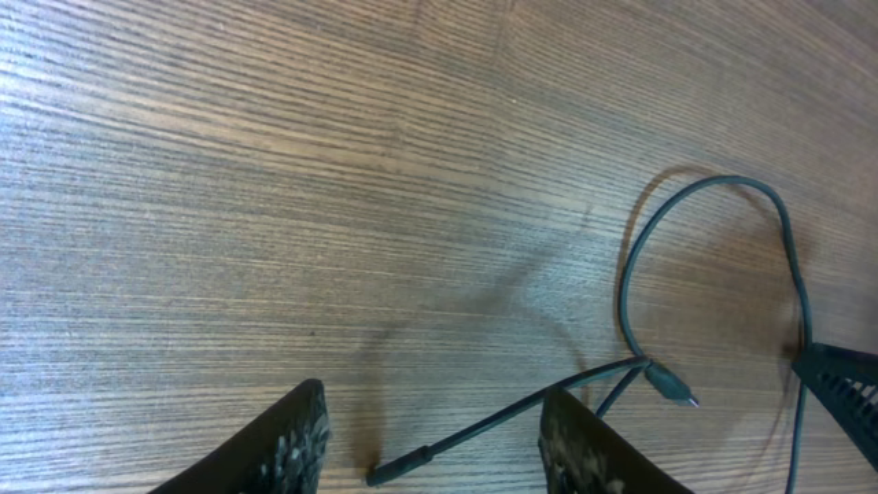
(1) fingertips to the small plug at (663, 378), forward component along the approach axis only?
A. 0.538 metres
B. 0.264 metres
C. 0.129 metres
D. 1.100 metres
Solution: C
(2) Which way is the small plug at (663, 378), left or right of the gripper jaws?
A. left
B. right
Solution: B
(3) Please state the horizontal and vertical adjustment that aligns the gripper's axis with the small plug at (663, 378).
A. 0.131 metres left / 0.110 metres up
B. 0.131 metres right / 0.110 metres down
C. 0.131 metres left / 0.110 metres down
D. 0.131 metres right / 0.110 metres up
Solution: B
